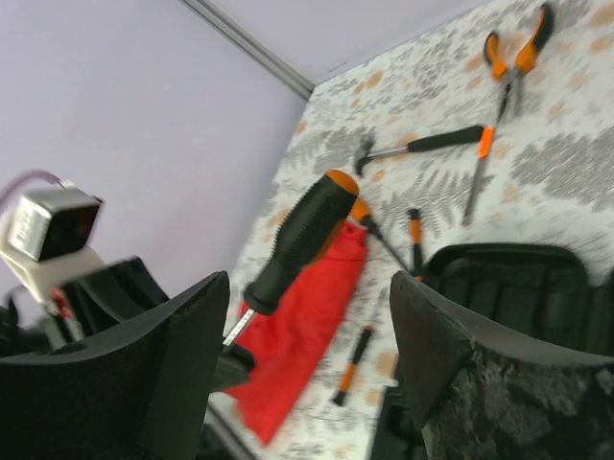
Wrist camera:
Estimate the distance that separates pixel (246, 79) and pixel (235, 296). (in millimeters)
Approximately 488 millimeters.
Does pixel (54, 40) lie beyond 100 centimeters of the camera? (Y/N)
N
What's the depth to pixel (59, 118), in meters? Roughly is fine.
About 0.65 meters from the camera.
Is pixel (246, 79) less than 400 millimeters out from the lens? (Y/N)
N
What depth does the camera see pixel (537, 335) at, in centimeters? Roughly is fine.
Estimated at 28 centimeters.
